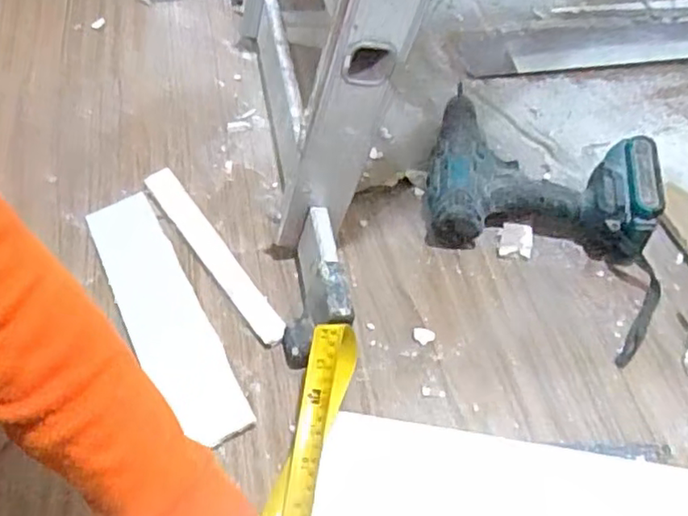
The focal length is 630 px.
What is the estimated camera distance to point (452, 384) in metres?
0.57

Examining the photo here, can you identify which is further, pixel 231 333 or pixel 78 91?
pixel 78 91

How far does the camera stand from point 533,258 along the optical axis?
65.6 centimetres

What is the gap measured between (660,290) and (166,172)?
0.53m

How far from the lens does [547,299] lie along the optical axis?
63.1cm

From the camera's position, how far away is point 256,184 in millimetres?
710

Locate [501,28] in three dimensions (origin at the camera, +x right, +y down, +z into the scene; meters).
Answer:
(0.215, -0.315, 0.884)

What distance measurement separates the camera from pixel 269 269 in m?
0.65

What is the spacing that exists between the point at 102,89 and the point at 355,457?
0.57 m

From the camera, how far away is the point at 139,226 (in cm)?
68.0

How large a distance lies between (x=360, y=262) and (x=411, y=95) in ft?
0.85

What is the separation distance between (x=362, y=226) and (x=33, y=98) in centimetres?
48.6

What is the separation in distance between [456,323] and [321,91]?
256 millimetres

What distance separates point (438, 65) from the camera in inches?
32.96

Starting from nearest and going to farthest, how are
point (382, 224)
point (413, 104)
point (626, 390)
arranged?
point (626, 390) < point (382, 224) < point (413, 104)

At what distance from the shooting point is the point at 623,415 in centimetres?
55.8

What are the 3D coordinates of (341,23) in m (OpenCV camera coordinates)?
(-0.002, -0.163, 0.442)

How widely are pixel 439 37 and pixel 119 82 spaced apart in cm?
43.8

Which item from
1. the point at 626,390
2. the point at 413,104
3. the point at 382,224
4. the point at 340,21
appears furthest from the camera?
the point at 413,104

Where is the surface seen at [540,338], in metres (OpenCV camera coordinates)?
(0.183, 0.075, 0.603)

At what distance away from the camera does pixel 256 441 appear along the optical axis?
21.37 inches

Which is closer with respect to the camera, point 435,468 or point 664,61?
point 435,468

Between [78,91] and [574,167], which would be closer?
[574,167]
